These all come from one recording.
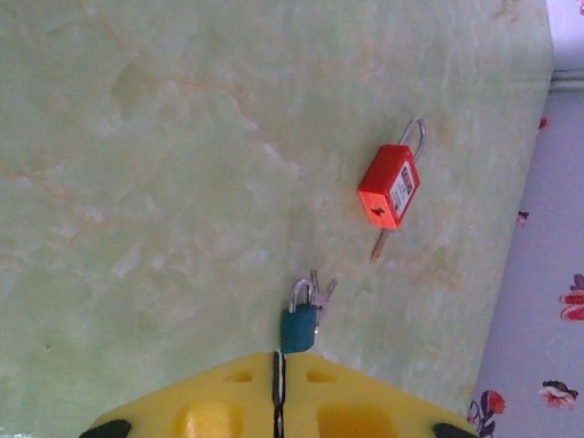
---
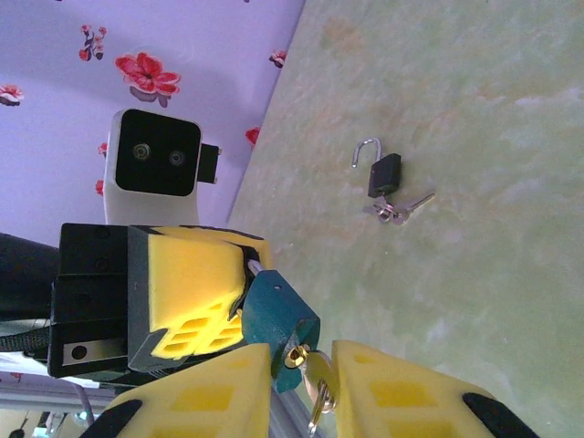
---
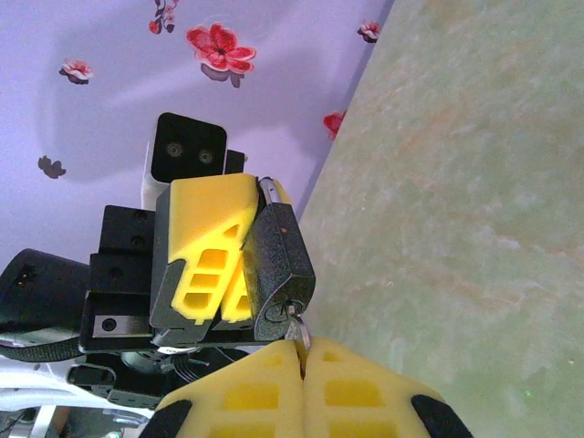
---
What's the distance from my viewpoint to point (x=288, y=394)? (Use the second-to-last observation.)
About 0.334 m
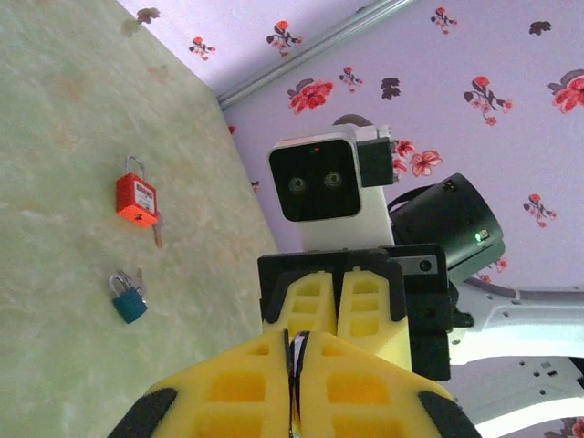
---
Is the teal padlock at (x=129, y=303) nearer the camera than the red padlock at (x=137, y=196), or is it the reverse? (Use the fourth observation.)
The teal padlock
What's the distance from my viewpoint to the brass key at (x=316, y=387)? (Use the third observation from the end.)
About 0.086 m
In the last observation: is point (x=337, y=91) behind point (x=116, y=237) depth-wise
Yep
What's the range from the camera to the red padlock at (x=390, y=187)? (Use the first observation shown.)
About 0.296 m
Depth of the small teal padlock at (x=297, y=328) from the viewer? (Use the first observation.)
About 0.257 m
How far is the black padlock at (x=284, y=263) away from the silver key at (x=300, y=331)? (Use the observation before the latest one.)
About 0.017 m
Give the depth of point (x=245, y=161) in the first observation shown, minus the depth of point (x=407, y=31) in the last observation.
-0.627 m
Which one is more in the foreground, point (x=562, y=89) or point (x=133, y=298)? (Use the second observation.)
Point (x=133, y=298)
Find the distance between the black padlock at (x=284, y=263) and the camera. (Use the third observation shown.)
About 0.092 m
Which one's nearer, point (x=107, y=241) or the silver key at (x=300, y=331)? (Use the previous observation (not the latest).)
The silver key at (x=300, y=331)
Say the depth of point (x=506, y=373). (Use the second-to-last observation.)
About 0.208 m
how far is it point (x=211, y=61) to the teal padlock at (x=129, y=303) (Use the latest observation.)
About 0.668 m
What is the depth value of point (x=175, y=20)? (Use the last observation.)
About 0.682 m
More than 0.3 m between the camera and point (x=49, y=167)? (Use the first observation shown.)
Nope
